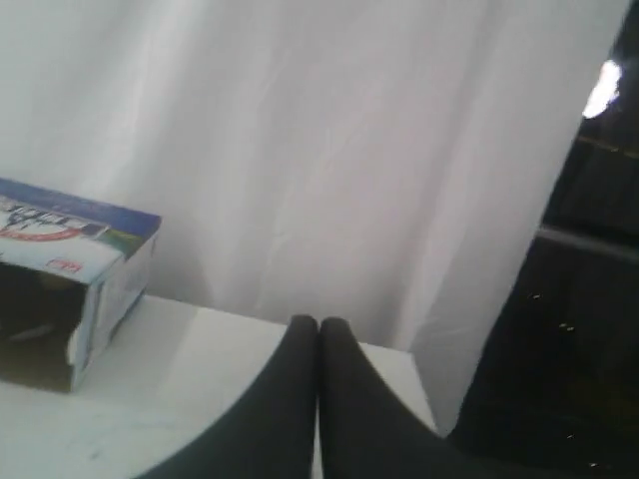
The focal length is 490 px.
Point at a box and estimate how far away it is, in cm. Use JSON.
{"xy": [76, 253], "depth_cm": 51.5}
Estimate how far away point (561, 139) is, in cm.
75.1
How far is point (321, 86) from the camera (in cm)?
71.4
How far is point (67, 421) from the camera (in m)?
0.50
